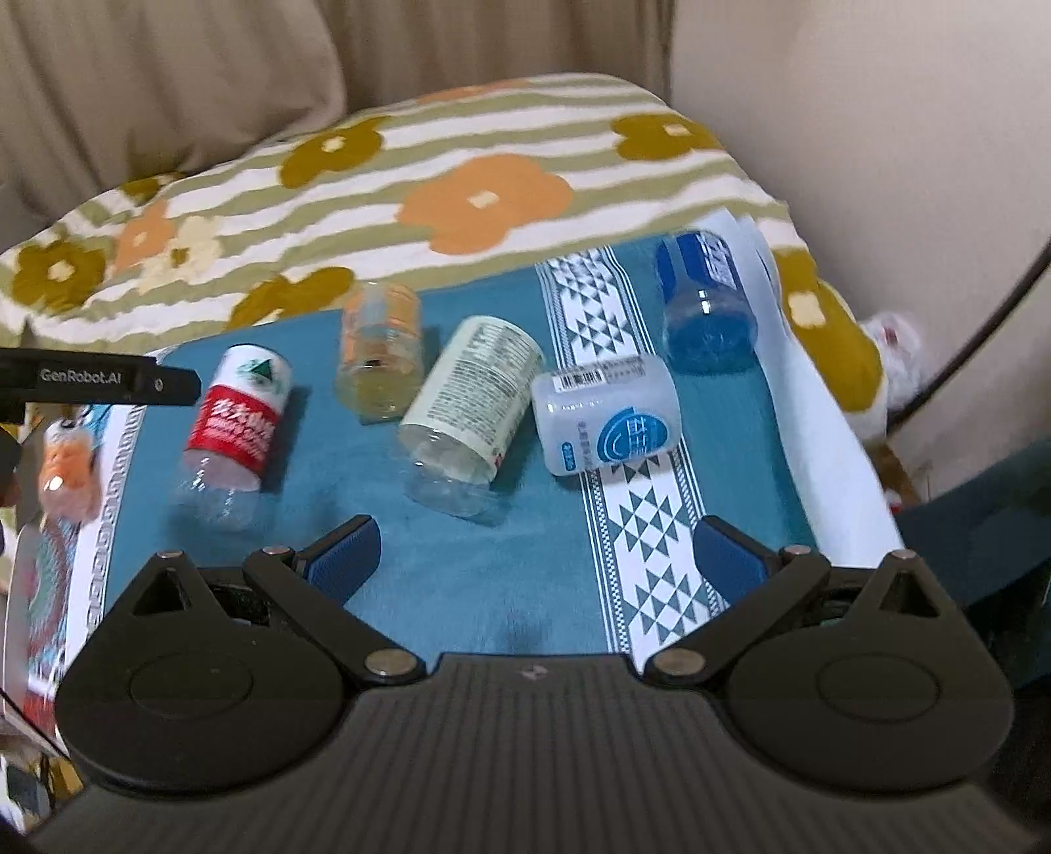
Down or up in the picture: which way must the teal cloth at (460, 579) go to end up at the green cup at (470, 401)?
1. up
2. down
1
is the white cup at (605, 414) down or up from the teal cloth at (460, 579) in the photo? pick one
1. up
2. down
1
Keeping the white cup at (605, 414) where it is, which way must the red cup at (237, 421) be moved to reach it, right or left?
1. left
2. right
2
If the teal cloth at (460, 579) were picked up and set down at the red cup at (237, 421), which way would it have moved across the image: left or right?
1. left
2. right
1
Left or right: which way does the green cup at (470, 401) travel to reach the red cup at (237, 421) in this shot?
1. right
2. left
2
